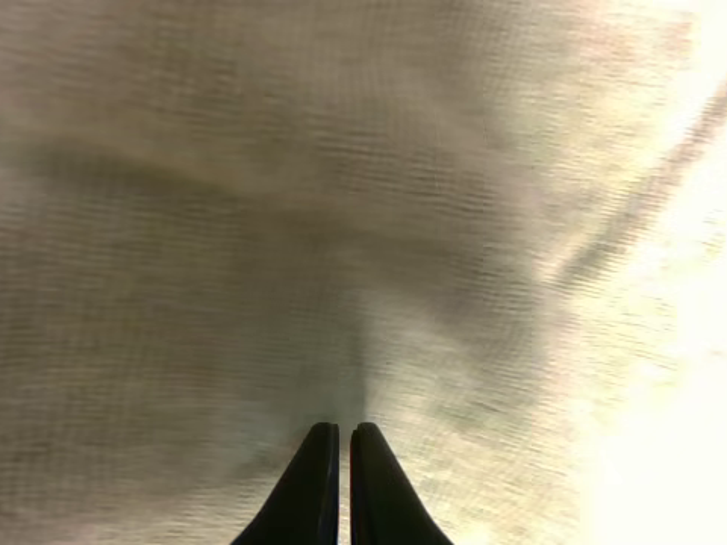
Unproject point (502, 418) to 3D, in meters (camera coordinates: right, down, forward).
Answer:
(0.035, 0.037, 0.126)

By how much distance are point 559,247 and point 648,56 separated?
0.158 feet

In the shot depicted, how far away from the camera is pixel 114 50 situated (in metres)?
0.070

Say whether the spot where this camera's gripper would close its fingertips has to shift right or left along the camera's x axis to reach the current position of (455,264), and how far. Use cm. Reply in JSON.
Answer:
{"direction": "right", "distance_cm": 2.5}

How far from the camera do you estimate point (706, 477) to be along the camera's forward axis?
0.582ft

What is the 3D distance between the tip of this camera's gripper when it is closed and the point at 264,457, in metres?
0.016

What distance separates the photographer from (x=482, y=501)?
13.2cm

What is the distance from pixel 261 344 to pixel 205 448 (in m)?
0.023

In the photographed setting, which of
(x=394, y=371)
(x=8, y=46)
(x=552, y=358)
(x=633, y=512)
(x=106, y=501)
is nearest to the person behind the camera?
(x=8, y=46)

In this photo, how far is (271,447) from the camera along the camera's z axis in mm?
99

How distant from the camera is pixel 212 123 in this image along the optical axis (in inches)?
3.08

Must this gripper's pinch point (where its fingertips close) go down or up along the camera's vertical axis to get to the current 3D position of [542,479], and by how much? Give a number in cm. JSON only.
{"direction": "down", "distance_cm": 2.4}

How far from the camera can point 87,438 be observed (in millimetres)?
83

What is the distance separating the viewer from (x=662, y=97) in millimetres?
121

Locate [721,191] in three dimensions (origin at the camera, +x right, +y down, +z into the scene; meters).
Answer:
(0.099, -0.023, 0.140)

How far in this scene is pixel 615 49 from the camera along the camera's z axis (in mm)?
110

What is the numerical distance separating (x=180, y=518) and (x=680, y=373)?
0.147m

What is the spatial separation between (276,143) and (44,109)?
0.034 meters

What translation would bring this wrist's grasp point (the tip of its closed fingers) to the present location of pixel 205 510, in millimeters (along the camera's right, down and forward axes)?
(-27, 14, 1)

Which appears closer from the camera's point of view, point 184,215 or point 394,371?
point 184,215

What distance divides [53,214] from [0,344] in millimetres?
22

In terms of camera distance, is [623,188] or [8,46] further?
[623,188]

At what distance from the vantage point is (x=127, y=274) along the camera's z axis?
0.079 m

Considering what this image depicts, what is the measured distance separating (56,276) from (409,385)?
73 millimetres

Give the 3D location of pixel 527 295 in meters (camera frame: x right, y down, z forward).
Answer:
(0.039, 0.006, 0.119)

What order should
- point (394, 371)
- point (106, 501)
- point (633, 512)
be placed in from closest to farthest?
point (106, 501), point (394, 371), point (633, 512)

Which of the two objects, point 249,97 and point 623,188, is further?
point 623,188
